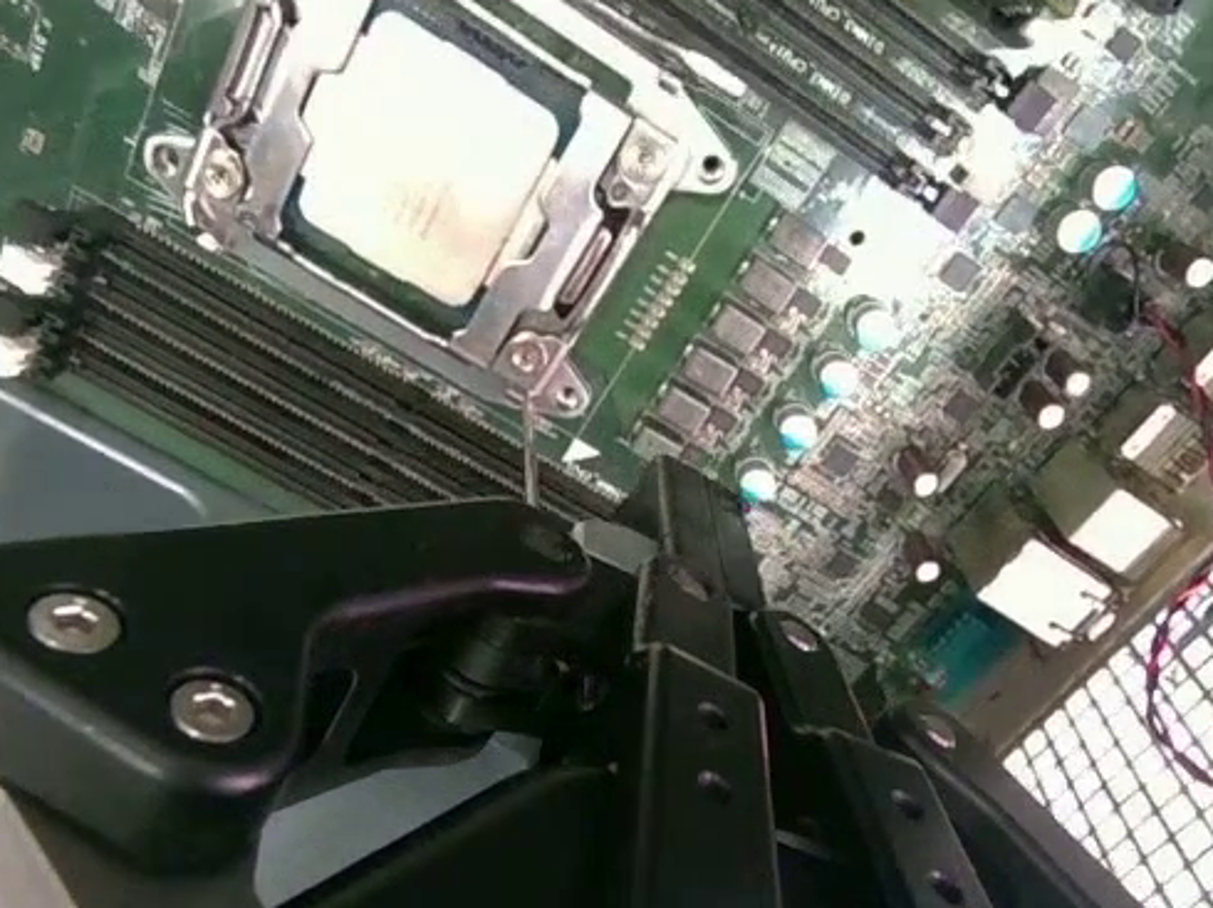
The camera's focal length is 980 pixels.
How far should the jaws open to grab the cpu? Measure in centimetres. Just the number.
4.5
